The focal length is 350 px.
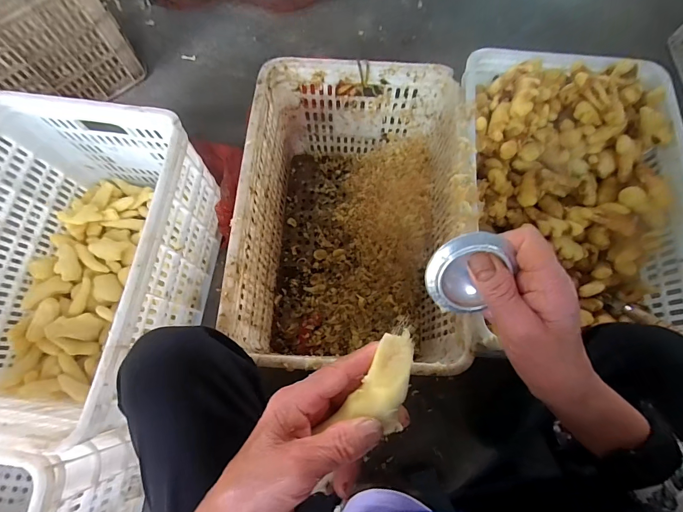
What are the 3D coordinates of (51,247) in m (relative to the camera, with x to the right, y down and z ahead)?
(-0.625, -0.019, 0.749)

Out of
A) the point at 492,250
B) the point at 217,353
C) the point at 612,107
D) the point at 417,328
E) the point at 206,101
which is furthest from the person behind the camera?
the point at 206,101

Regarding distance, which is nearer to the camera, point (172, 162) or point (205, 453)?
point (205, 453)

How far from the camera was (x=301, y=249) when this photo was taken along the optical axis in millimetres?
795

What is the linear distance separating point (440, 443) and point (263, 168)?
2.086 ft

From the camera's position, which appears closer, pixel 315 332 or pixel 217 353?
pixel 217 353

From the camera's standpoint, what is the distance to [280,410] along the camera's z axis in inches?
8.52

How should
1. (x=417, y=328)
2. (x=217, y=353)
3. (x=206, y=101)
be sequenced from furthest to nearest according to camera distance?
(x=206, y=101) → (x=417, y=328) → (x=217, y=353)

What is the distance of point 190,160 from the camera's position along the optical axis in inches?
25.04

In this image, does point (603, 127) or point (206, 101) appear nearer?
point (603, 127)

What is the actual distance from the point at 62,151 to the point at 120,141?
171 millimetres

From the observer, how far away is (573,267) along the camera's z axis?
0.613 m

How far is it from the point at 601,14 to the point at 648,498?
140.1 centimetres

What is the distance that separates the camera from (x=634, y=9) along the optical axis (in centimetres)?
105.3

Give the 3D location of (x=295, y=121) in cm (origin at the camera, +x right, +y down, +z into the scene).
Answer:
(-9.9, -29.2, 75.5)

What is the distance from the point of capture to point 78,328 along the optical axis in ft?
2.248

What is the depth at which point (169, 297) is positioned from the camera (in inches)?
24.36

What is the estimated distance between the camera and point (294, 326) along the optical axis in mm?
745

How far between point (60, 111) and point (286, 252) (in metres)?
0.476

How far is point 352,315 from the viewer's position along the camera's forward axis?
0.742 metres

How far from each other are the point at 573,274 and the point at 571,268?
12 mm

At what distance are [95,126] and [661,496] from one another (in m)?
0.886

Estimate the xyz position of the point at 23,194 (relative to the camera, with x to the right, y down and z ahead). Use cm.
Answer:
(-62.3, -12.0, 68.2)
